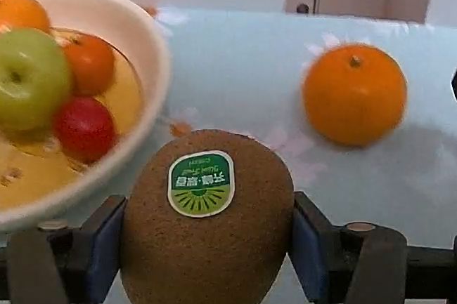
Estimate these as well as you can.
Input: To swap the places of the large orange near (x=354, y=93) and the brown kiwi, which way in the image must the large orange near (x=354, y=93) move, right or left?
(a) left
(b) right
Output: (a)
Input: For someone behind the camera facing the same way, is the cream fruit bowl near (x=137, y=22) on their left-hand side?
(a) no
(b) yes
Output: (b)
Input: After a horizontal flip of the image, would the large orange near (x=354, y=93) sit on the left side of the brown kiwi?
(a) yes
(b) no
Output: (a)
